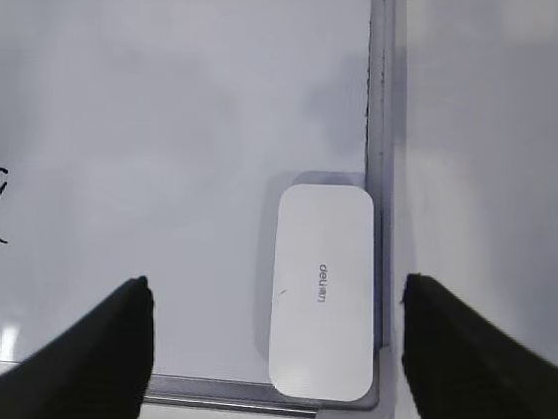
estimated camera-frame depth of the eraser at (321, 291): 11.9 inches
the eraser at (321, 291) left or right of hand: Right
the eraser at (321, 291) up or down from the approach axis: Down
